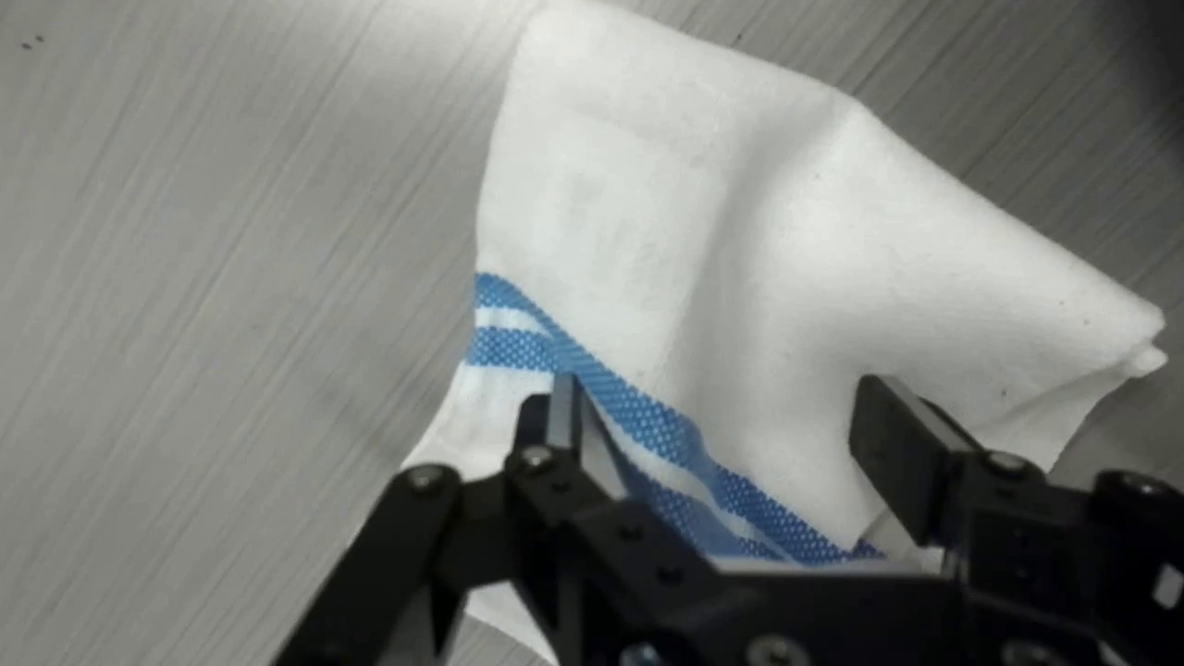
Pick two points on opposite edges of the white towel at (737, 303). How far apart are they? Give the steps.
Actual size: about 15.3 cm
Endpoints: (477, 225), (1089, 410)
Apparent size = sqrt((1089 - 477)^2 + (410 - 225)^2) = 639 px
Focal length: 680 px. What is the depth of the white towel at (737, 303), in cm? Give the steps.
Depth = focal length * actual size / apparent size = 680 * 15.3 / 639 = 16.3 cm
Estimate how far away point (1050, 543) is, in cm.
9.5
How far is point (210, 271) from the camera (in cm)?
19.5
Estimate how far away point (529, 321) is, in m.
0.161
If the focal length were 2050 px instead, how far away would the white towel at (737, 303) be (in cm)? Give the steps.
Depth = focal length * actual size / apparent size = 2050 * 15.3 / 639 = 49.1 cm
